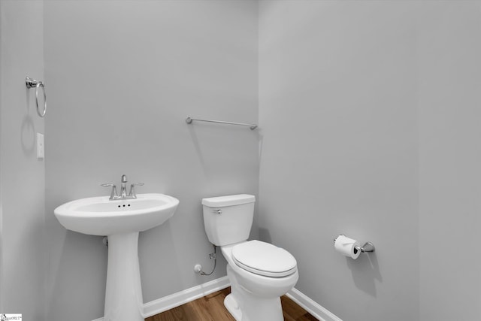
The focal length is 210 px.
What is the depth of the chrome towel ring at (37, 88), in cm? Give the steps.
Endpoints: (27, 76), (44, 116)
Actual size ≈ 19.4 cm
Size in the image = sqrt((44 - 27)^2 + (116 - 76)^2) = 43 px
Distance from the camera = focal length * actual size / size in the image = 210 * 19.4 / 43 = 94.7 cm
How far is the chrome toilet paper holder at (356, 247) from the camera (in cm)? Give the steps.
Endpoints: (333, 240), (374, 251)
Actual size ≈ 22.4 cm
Size in the image = sqrt((374 - 333)^2 + (251 - 240)^2) = 42 px
Distance from the camera = focal length * actual size / size in the image = 210 * 22.4 / 42 = 112.0 cm
